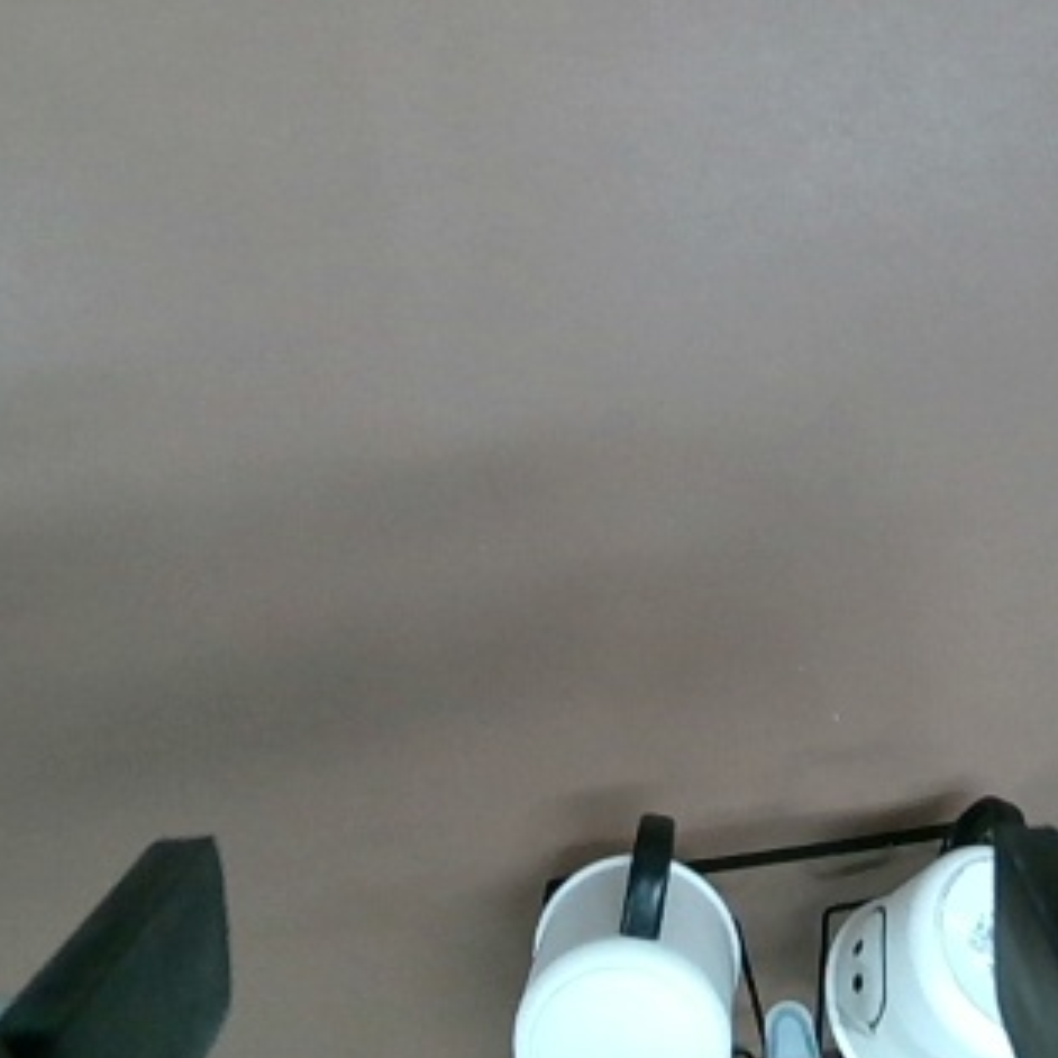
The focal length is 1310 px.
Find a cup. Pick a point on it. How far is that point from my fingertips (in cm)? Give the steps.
Where the fingertips would meet: at (613, 854), depth: about 16.4 cm
Cup: at (628, 1012), depth: about 50.4 cm
Forward = object depth - fingertip depth = 50.4 - 16.4 = 34.0 cm
Right of the fingertips: about -1.7 cm
Down from the fingertips: about 18.6 cm
Straight-line distance = sqrt(forward^2 + right^2 + down^2) = sqrt(34.0^2 + (-1.7)^2 + 18.6^2) = 38.8 cm
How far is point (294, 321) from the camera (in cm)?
63.1
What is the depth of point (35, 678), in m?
0.650
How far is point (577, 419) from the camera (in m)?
0.636
